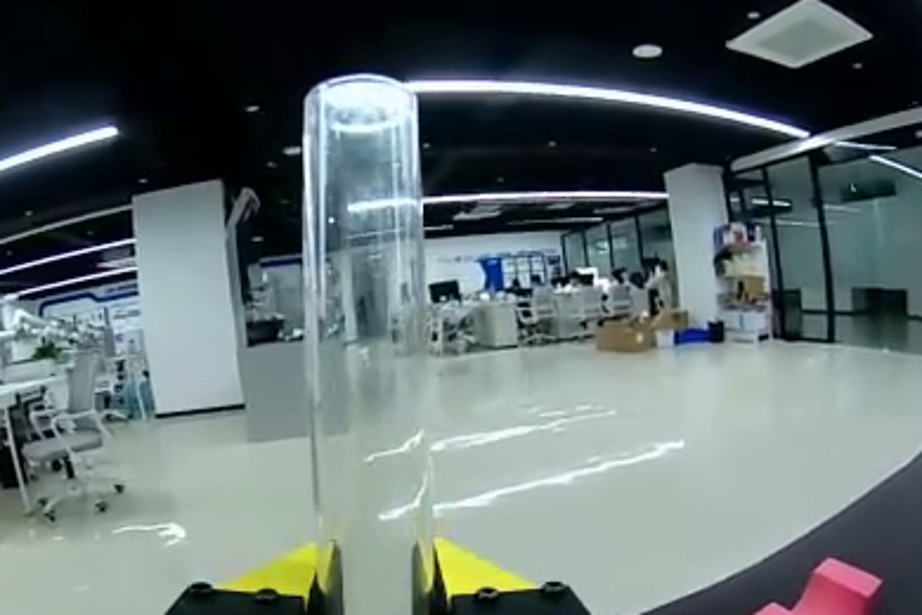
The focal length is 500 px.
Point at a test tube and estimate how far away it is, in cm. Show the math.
Pixel: (362, 197)
Edges: (313, 452), (426, 449)
Span in the image = √((426 − 313)² + (452 − 449)²) = 113 px
Real span ≈ 2.0 cm
Depth = focal length × real span / span in the image = 500 × 2.0 / 113 = 8.8 cm
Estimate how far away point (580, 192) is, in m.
5.086
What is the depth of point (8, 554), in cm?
181.3
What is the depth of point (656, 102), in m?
3.453
